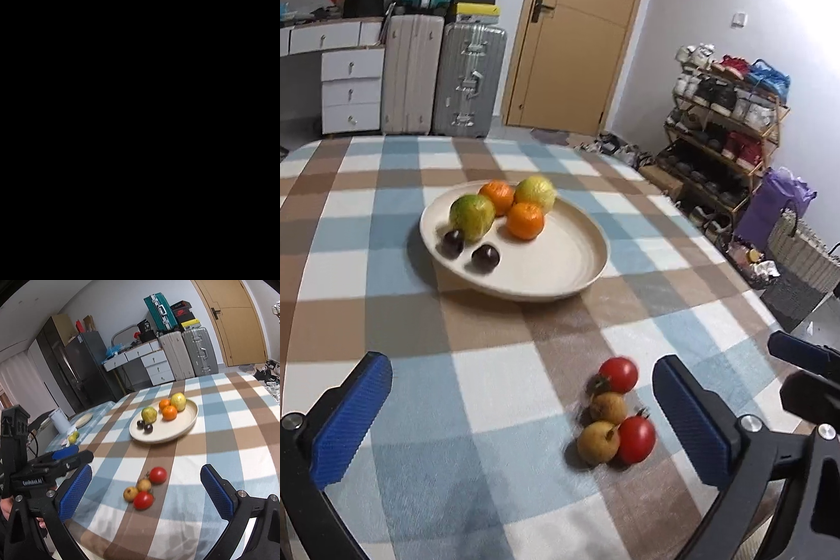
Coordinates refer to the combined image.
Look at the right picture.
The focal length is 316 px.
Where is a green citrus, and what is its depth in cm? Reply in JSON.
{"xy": [471, 214], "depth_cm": 29.3}
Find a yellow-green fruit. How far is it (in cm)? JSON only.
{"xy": [534, 192], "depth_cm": 35.3}
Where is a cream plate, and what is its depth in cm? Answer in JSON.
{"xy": [580, 270], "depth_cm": 32.2}
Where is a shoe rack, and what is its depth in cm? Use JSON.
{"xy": [724, 113], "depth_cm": 122.0}
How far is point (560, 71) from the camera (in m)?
2.088
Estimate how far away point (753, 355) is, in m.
0.278
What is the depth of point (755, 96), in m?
1.080
